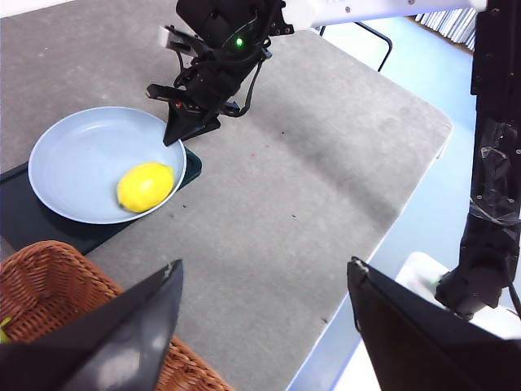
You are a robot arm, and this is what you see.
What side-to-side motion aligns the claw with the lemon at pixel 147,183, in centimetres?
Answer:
15.5 centimetres to the left.
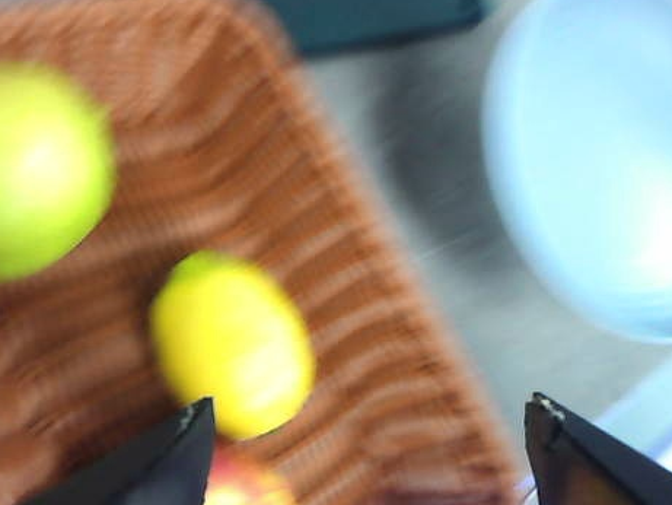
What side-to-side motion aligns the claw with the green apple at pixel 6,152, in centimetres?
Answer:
12.6 centimetres to the left.
